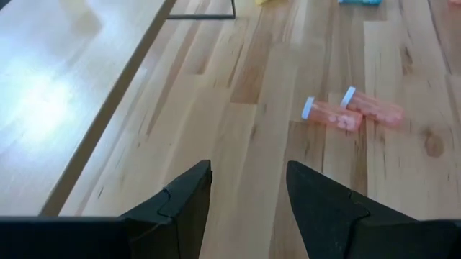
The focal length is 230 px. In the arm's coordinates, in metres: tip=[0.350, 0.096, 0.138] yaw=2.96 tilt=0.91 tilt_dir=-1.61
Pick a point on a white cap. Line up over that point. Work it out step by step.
White cap: pixel (351, 91)
Where the gripper would land: (269, 226)
Gap right in the picture ≈ 0.105 m
Gap up in the picture ≈ 0.138 m
Picture right, in the arm's axes = (cos(yaw), sin(yaw)) = (cos(2.96), sin(2.96)) = (-0.984, 0.181)
Picture up, in the arm's axes = (-sin(yaw), cos(yaw)) = (-0.181, -0.984)
Move = gap right × picture right + gap up × picture up = 0.105 × (-0.984, 0.181) + 0.138 × (-0.181, -0.984) = (-0.128, -0.117) m
Target = tip + move = (0.350, 0.096) + (-0.128, -0.117) = (0.222, -0.021) m
Distance to move = √((-0.128)² + (-0.117)²) = 0.173 m
Already lined up (within 0.02 m)? 0.173 ≥ 0.02, so no
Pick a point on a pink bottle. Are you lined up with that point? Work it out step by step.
Pink bottle: pixel (333, 116)
Where the gripper would land: (269, 226)
Gap right in the picture ≈ 0.086 m
Gap up in the picture ≈ 0.120 m
Picture right, in the arm's axes = (cos(yaw), sin(yaw)) = (cos(2.96), sin(2.96)) = (-0.984, 0.181)
Picture up, in the arm's axes = (-sin(yaw), cos(yaw)) = (-0.181, -0.984)
Move = gap right × picture right + gap up × picture up = 0.086 × (-0.984, 0.181) + 0.120 × (-0.181, -0.984) = (-0.106, -0.103) m
Target = tip + move = (0.350, 0.096) + (-0.106, -0.103) = (0.244, -0.007) m
Distance to move = √((-0.106)² + (-0.103)²) = 0.148 m
Lined up (within 0.02 m)? 0.148 ≥ 0.02, so no
